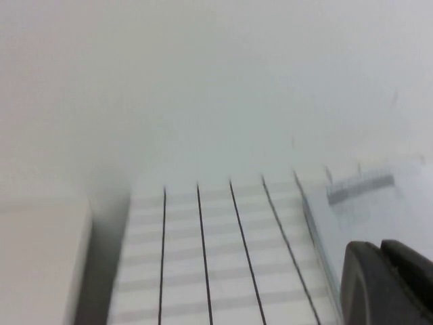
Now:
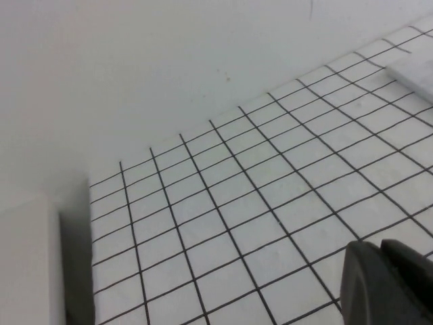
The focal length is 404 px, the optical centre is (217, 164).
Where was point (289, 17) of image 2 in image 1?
[364, 103]
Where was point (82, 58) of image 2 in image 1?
[168, 84]
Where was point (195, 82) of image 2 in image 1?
[259, 136]
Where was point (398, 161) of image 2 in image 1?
out of view
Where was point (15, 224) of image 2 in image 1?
[50, 215]
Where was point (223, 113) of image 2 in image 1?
[275, 172]
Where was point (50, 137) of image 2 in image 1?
[112, 145]
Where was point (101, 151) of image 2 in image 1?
[152, 172]
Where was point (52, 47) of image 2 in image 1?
[146, 66]
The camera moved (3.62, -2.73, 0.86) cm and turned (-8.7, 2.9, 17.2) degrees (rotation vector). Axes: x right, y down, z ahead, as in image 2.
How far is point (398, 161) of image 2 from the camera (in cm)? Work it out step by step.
Match in image 1: out of view, so can't triangulate
Estimated depth ≈ 42.2 cm
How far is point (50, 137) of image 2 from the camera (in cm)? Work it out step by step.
Match in image 1: (112, 145)
Lens distortion: small
Without the rotation = (112, 145) rotated by (8.7, -2.9, -17.2) degrees = (78, 119)
Disparity in x = 78 - 50 = 28 px
Pixels from centre = 78 - 217 = -139 px
Depth = (focal length * move right - pixels from centre * move ahead) / disparity = (404 * 3.62 - (-139) * 0.86) / 28 = (1462.48 - (-119.54)) / 28 = 1582.02 / 28 = 56.5 cm
